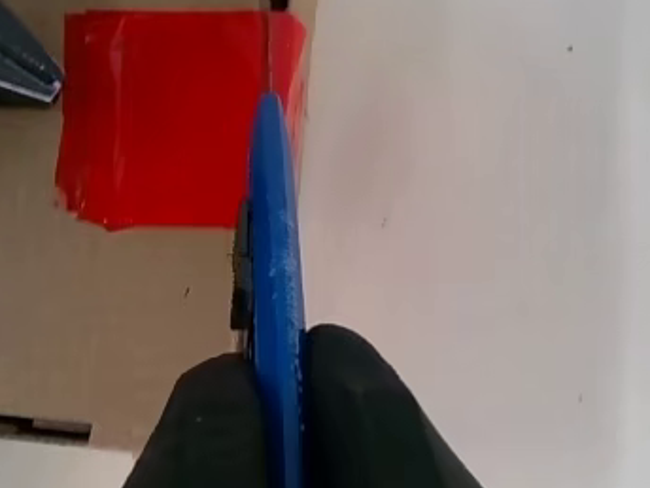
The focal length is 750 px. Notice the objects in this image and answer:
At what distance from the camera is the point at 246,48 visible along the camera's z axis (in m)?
0.15

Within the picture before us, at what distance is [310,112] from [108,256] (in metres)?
0.09

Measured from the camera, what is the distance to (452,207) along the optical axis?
216 millimetres

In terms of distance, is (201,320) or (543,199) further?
(543,199)

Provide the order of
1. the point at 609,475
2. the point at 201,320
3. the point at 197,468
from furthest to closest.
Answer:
the point at 609,475 → the point at 201,320 → the point at 197,468

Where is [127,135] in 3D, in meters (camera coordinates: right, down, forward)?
(-0.039, -0.022, 0.147)

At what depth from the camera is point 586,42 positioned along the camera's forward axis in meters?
0.22

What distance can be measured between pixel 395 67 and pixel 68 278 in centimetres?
12.0

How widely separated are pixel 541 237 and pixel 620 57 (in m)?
0.06

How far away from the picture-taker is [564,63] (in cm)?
22.1

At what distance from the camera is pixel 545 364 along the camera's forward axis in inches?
8.18

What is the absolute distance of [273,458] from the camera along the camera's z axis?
0.231 ft

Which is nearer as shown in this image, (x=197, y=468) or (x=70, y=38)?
(x=197, y=468)

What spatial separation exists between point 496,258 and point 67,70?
0.12m

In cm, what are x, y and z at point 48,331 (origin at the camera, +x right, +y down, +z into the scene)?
(-5.5, 1.7, 14.2)

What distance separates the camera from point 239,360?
82 mm

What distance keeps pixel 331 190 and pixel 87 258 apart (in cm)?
8.8

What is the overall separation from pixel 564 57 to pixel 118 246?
14.2 centimetres

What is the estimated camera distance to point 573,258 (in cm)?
21.3

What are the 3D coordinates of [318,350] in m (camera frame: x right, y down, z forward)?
(-0.001, 0.012, 0.080)

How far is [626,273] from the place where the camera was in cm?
21.1

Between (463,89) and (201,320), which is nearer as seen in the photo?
(201,320)

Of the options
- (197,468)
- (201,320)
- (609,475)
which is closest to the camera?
(197,468)
